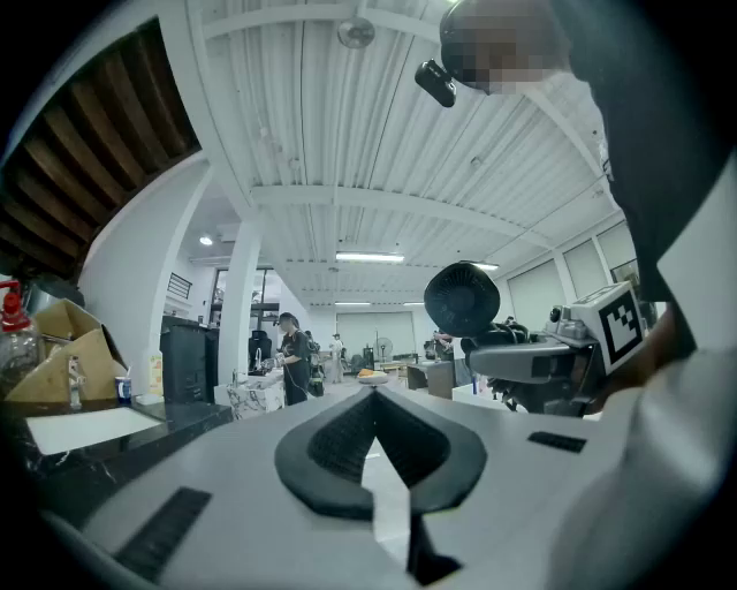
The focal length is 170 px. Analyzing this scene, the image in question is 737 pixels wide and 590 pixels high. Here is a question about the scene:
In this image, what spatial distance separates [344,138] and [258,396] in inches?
92.15

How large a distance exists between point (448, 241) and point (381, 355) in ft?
12.083

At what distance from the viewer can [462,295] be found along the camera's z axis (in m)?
0.159

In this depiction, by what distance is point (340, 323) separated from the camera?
5.200 metres

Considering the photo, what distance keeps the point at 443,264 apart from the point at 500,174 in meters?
2.654

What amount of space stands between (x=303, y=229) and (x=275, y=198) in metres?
0.890

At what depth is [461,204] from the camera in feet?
7.277

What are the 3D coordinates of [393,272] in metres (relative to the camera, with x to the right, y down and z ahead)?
(0.583, -0.606, 4.259)

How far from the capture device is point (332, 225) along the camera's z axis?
233.2 centimetres

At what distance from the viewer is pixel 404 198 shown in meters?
2.063

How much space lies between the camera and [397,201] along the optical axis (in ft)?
6.698

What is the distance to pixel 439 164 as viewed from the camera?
1.587 m

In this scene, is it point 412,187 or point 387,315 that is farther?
point 387,315

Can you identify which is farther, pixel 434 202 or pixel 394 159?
pixel 434 202

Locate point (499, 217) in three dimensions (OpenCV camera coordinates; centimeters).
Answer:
(221.8, -136.9, 241.8)

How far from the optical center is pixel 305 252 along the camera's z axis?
3313 millimetres

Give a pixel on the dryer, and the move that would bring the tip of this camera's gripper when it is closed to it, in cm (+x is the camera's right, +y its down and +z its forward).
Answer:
(461, 299), offset (8.2, -5.1, 5.0)

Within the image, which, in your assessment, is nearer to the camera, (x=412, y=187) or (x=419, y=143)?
(x=419, y=143)
